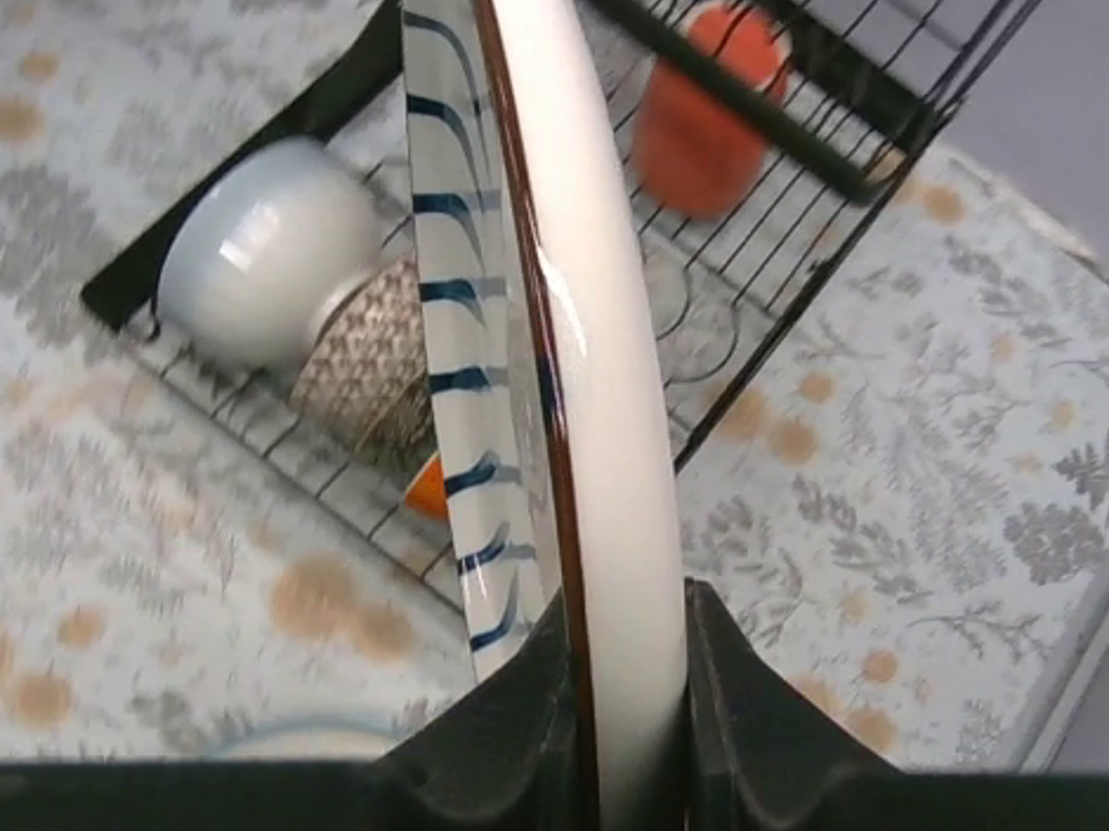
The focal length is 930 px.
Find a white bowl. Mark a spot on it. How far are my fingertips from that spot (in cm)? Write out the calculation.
Where the fingertips would meet: at (643, 602), depth ≈ 14.9 cm
White bowl: at (281, 241), depth ≈ 42.0 cm
Ahead = object depth − fingertip depth = 42.0 − 14.9 = 27.1 cm
Right of the fingertips ≈ -16.7 cm
Down from the fingertips ≈ -12.9 cm
Straight-line distance = √(ahead² + right² + down²) = √(27.1² + (-16.7)² + (-12.9)²) = 34.3 cm
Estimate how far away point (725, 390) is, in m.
0.539
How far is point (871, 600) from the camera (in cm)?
55.4
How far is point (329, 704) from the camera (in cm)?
49.3
